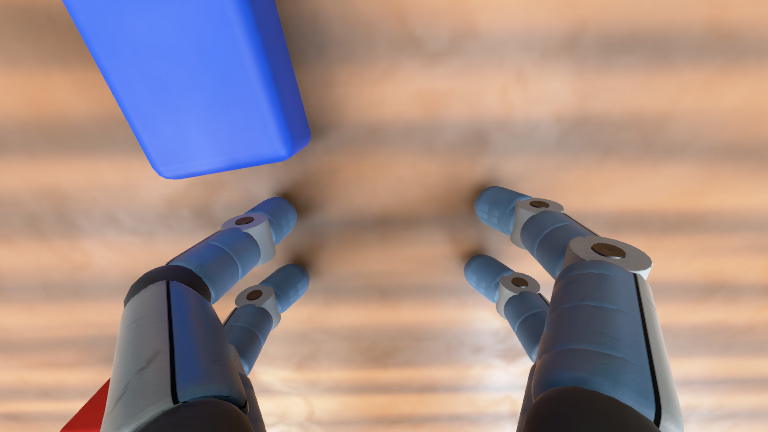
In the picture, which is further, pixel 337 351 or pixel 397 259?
pixel 337 351

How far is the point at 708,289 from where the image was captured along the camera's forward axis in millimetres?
157

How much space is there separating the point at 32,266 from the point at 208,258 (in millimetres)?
152

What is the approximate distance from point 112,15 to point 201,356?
0.091 metres

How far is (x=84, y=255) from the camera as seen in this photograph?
143 millimetres

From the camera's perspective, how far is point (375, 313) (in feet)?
0.532

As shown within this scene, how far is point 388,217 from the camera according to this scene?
136 millimetres

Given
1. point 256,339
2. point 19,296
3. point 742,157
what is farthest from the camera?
point 19,296

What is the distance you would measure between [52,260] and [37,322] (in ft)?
0.177

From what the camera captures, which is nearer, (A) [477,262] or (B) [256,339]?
(B) [256,339]

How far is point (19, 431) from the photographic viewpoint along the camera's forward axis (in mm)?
208

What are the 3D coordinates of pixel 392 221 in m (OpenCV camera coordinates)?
(0.004, 0.003, 0.137)

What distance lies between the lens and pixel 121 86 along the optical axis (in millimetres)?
79

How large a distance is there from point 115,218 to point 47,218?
33 mm

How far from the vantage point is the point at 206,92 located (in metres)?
0.080

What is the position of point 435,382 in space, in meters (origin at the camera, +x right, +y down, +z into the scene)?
(0.036, 0.117, 0.189)

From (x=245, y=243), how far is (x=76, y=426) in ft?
0.479

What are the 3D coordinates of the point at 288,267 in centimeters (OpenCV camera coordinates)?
(-4.8, 2.6, 13.6)

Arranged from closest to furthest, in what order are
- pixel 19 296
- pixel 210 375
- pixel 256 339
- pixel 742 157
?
pixel 210 375, pixel 256 339, pixel 742 157, pixel 19 296

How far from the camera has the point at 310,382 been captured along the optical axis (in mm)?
188

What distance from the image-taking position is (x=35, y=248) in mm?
141

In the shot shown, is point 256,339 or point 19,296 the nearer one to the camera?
point 256,339

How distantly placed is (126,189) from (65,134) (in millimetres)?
30
